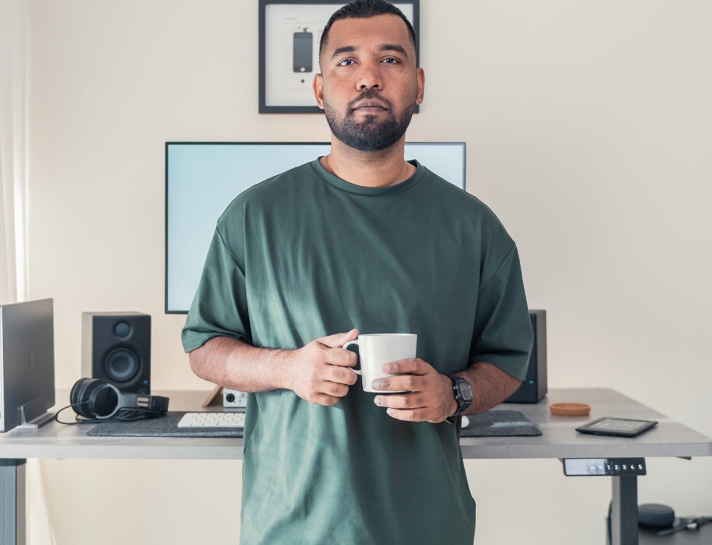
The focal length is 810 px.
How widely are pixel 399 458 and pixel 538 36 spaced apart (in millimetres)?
1593

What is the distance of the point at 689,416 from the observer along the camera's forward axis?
2403 mm

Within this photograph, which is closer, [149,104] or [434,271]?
[434,271]

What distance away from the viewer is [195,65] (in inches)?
95.2

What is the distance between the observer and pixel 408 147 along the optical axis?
2108 mm

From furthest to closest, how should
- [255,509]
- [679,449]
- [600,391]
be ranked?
[600,391] > [679,449] > [255,509]

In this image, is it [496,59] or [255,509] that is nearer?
[255,509]

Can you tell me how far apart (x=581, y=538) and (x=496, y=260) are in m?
1.38

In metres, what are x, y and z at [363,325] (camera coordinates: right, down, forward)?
(0.01, 0.08, 1.25)

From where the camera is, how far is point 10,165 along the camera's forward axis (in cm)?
227

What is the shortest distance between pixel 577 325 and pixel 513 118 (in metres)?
0.64

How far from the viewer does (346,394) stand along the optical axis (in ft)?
3.95

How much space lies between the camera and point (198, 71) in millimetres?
2416

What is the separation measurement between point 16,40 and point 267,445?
1.65 metres

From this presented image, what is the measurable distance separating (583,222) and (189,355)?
1.46m

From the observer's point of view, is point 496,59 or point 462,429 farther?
point 496,59

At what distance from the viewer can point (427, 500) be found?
1233 millimetres

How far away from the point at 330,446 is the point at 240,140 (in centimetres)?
139

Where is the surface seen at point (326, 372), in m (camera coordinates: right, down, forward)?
(-0.04, 0.14, 1.15)

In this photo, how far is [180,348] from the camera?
94.7 inches

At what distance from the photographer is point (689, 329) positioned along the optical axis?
2.40m

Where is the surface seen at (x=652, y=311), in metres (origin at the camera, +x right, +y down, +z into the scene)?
(0.88, 0.12, 2.40)

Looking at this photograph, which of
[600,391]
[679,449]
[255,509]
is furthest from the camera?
[600,391]
